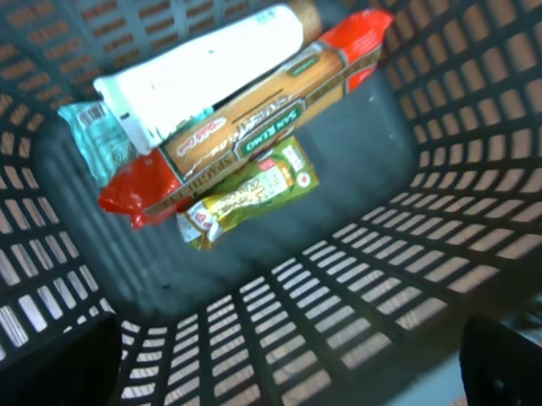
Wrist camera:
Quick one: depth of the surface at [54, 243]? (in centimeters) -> 30.6 centimeters
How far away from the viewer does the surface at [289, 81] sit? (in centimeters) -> 31.9 centimeters
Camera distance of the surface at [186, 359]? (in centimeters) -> 26.9 centimeters
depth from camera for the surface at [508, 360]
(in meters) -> 0.071 meters
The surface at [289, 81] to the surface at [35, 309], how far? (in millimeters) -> 255 millimeters
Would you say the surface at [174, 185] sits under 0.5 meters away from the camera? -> yes
